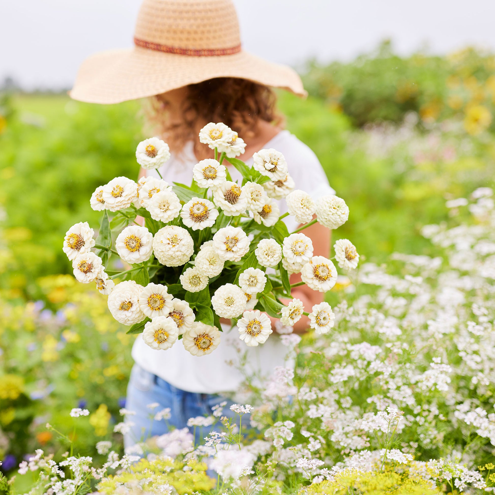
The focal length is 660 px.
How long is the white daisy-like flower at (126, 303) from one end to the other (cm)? 5.7 cm
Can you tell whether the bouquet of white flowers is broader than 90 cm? no
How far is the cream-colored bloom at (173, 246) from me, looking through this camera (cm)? 85.0 cm
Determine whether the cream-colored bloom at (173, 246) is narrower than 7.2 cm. yes
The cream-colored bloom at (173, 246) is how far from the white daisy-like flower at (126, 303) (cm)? 9.5 cm
